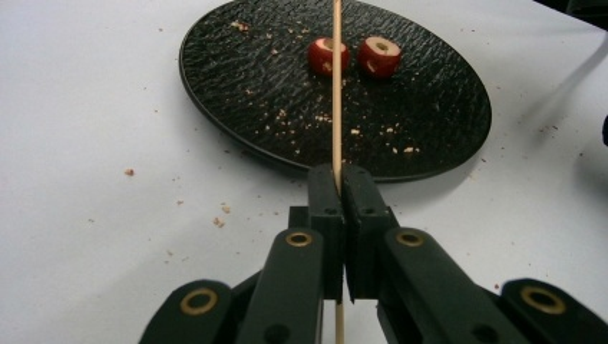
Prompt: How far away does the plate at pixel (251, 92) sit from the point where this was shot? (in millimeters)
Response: 193mm

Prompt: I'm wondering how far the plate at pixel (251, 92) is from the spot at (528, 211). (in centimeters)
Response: 18.1cm

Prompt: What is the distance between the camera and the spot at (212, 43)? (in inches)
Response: 8.2in

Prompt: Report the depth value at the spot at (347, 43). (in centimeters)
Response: 25.5cm

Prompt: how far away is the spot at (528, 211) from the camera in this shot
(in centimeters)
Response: 18.1cm

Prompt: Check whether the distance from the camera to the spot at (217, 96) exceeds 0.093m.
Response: Yes

